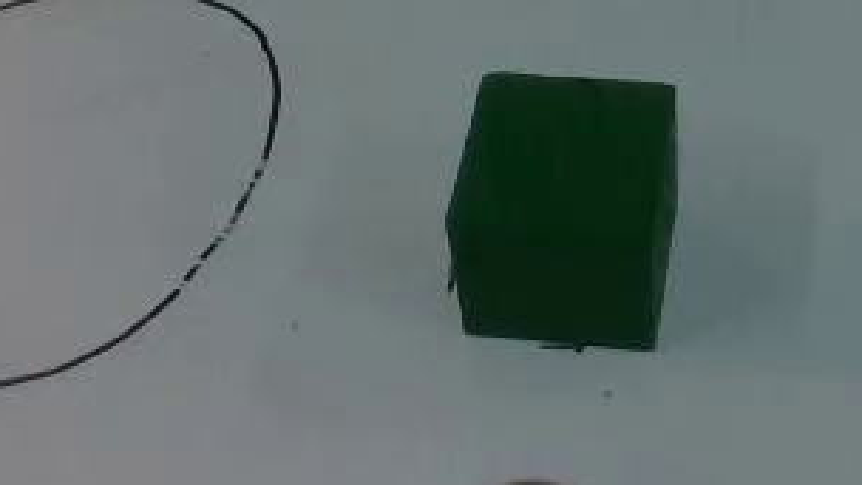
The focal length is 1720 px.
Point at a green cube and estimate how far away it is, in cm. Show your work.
Pixel: (571, 211)
Opposite edges: (552, 348), (570, 77)
Apparent span = sqrt((570 - 552)^2 + (348 - 77)^2) = 272 px
Real span: about 6.8 cm
Depth = focal length * real span / apparent span = 1720 * 6.8 / 272 = 43.0 cm
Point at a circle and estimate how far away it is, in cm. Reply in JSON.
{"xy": [43, 182], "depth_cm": 47.5}
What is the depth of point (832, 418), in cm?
41.4
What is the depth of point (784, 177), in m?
0.47
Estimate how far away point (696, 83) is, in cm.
48.9
